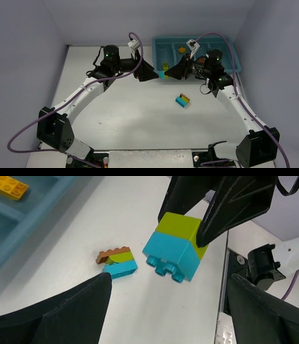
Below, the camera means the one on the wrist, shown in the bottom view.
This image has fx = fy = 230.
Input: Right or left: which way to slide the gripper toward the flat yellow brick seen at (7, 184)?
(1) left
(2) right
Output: (1)
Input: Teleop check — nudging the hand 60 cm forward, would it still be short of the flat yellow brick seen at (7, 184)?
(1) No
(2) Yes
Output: (1)
